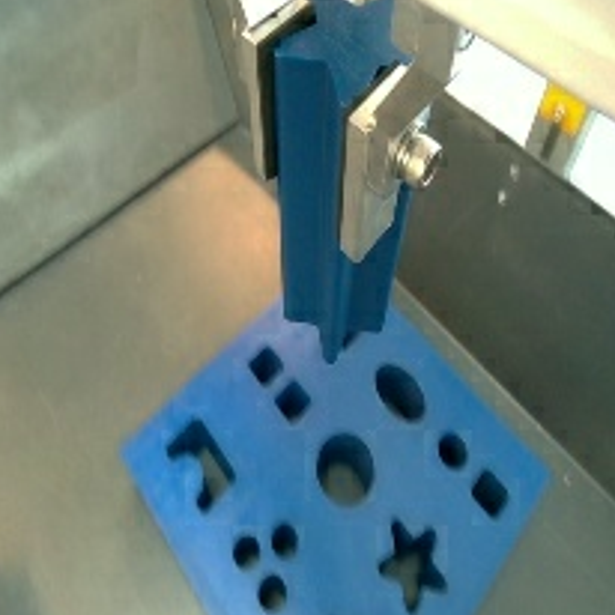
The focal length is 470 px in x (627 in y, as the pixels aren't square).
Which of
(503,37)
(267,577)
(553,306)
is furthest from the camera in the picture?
(553,306)

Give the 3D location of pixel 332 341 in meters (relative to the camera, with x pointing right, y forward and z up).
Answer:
(0.010, 0.185, -0.010)

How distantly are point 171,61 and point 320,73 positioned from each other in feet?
1.59

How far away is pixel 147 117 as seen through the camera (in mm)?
533

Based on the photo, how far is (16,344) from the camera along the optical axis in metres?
0.44

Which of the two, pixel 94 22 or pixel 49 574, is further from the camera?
pixel 94 22

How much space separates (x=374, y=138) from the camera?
0.356 feet

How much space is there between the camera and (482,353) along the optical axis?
1.457ft

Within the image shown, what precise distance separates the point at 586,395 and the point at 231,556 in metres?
0.30

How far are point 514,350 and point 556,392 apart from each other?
0.136 feet

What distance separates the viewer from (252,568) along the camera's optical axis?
33.5cm

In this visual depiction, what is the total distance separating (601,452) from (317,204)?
0.36 m

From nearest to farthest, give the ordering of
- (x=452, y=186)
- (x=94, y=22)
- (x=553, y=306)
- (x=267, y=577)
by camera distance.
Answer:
(x=267, y=577), (x=553, y=306), (x=452, y=186), (x=94, y=22)

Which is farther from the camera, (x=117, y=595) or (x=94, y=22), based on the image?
(x=94, y=22)

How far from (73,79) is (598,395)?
55.5cm

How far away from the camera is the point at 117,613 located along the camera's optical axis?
1.136 ft

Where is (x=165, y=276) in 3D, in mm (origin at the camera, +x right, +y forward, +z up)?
(-148, 483, 25)

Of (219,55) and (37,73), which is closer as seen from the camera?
(37,73)

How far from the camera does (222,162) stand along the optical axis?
56.1cm

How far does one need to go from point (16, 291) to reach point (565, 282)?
51.3 centimetres

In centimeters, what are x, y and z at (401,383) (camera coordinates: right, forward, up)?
(8.0, 40.2, -4.9)

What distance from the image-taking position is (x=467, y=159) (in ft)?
1.29

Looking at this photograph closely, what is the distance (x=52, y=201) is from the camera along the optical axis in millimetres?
485
